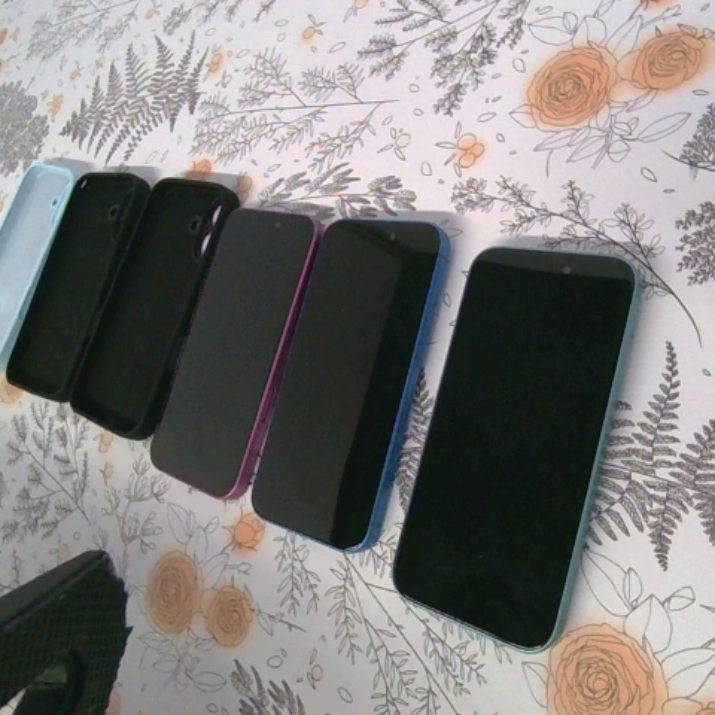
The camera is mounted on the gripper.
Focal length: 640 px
**Question:** The phone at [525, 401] would end up on which side, left or right, if the picture were turned through 180°?
**Answer:** left

**Question:** To tow the phone toward the nearer side edge of the picture, do you pull it left?
**Answer:** no

